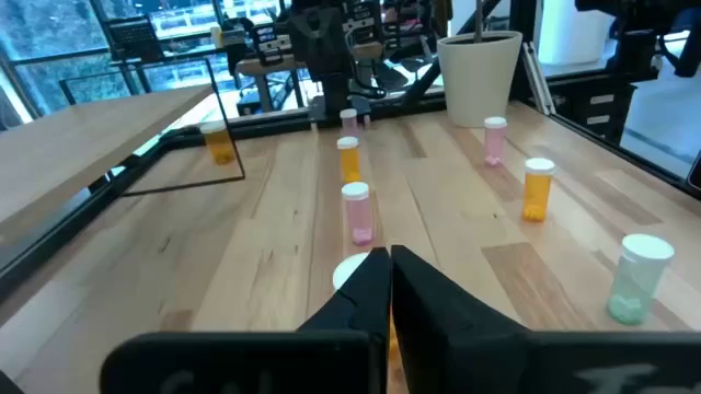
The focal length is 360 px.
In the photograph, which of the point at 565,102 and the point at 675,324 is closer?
the point at 675,324

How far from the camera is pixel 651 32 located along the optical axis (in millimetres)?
680

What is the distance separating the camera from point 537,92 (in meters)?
0.65

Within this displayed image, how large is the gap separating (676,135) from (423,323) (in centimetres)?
335.5

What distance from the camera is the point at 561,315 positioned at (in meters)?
0.26

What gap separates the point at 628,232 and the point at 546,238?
0.07 metres

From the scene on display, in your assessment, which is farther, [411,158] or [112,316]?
[411,158]

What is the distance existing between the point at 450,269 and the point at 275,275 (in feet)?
0.54

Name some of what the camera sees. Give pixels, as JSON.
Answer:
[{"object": "white cap", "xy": [351, 271]}]

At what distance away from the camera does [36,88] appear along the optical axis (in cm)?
374.6

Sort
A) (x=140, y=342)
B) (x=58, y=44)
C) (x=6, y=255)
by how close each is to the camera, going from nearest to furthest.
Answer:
1. (x=140, y=342)
2. (x=6, y=255)
3. (x=58, y=44)

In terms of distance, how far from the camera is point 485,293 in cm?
29.0

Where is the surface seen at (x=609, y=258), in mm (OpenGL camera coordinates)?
(221, -51, -304)

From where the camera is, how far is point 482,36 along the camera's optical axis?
2.046 feet

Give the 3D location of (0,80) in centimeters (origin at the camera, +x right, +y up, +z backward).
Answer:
(-357.7, 121.3, -356.2)

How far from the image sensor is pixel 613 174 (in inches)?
16.59

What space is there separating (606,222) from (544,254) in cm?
8.5

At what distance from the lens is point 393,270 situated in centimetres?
8.9
